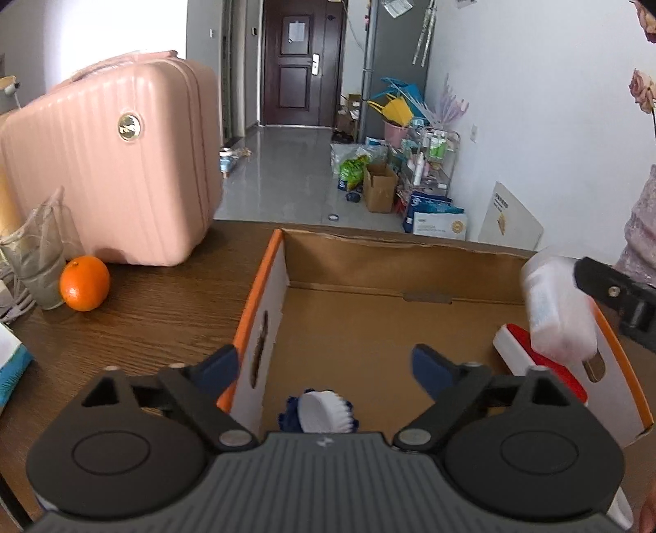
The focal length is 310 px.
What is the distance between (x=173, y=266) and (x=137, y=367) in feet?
0.480

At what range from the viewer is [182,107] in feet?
0.771

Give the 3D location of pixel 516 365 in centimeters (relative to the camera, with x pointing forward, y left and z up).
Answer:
(21.0, -15.7, -7.6)

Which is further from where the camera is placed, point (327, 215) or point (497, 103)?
point (327, 215)

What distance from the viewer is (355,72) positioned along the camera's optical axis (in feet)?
11.887

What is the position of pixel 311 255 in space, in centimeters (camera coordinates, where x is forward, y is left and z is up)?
(30.3, 1.4, 1.8)

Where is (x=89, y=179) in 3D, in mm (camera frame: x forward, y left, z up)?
(243, 253, 100)

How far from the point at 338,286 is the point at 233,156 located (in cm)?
280.6

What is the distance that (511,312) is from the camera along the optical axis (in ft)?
1.029

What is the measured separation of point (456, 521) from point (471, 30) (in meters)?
2.150

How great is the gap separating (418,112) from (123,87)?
225.9 cm

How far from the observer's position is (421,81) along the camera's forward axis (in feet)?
7.410

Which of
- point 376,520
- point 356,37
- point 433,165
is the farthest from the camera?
point 356,37

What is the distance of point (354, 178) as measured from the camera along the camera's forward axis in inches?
89.97

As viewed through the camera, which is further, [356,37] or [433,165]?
[356,37]

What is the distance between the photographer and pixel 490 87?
47.36 inches

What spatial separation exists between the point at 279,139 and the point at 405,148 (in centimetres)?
210.2

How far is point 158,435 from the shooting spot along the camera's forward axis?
0.054 metres

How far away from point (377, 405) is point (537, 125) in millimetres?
1216

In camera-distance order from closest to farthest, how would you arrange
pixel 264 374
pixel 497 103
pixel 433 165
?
pixel 264 374, pixel 497 103, pixel 433 165

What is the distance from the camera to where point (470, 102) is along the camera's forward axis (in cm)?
144.8

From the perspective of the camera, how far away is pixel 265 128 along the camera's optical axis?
4.013m
